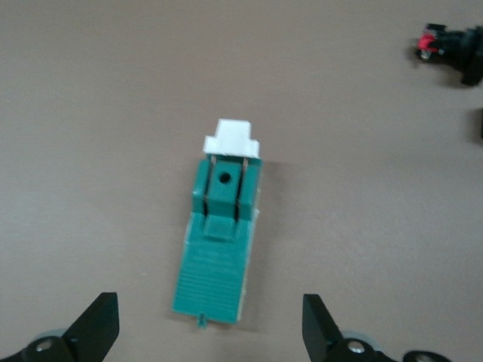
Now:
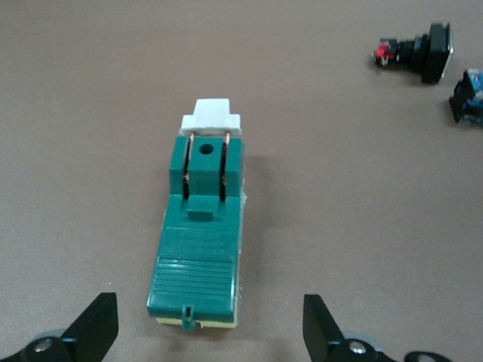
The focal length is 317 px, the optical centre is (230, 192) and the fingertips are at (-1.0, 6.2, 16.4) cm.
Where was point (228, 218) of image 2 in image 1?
[239, 241]
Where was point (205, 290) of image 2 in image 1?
[216, 303]
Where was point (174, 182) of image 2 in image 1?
[195, 203]
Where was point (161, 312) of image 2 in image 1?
[181, 313]
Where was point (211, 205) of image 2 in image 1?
[226, 226]
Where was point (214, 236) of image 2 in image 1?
[226, 256]
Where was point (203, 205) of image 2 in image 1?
[220, 225]
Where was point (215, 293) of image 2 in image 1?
[225, 306]
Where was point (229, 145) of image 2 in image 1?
[245, 175]
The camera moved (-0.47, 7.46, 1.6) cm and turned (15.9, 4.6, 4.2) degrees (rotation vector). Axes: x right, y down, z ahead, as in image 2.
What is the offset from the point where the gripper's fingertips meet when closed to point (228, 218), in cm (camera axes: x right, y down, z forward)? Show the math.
Match in image 1: (239, 241)
Lens distortion: small
Corrected for the turn = (239, 241) rotated by (-15.9, -4.6, -4.2) degrees = (220, 338)
Disparity in y = 338 - 218 = 120 px
Pixels from centre = 338 - 192 = 146 px
Depth = (focal length · move down - pixels from centre · move ahead) / disparity = (317 · 7.46 - 146 · 1.6) / 120 = (2364.82 - 233.6) / 120 = 2131.22 / 120 = 17.8 cm
Right of the camera = (x - centre x) · depth / focal length = (228 - 230) · 17.8 / 317 = -0.1 cm
Down from the camera = (y - centre y) · depth / focal length = (218 - 192) · 17.8 / 317 = 1.5 cm
Offset = (right, down, depth) - fingertips = (-0.1, 1.5, 17.8) - (-1.0, 6.2, 16.4) = (0.9, -4.7, 1.4) cm
If I closed now, would that point be between the fingertips? no
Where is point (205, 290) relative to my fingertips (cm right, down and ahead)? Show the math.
Match in image 1: (216, 303)
Lens distortion: small
Corrected for the turn = (216, 303) rotated by (-15.9, -4.6, -4.2) degrees = (199, 419)
Disparity in y = 419 - 290 = 129 px
Pixels from centre = 419 - 192 = 227 px
Depth = (focal length · move down - pixels from centre · move ahead) / disparity = (317 · 7.46 - 227 · 1.6) / 129 = (2364.82 - 363.2) / 129 = 2001.62 / 129 = 15.5 cm
Right of the camera = (x - centre x) · depth / focal length = (205 - 230) · 15.5 / 317 = -1.2 cm
Down from the camera = (y - centre y) · depth / focal length = (290 - 192) · 15.5 / 317 = 4.8 cm
Offset = (right, down, depth) - fingertips = (-1.2, 4.8, 15.5) - (-1.0, 6.2, 16.4) = (-0.2, -1.4, -0.9) cm
If I closed now, would that point be between the fingertips? maybe
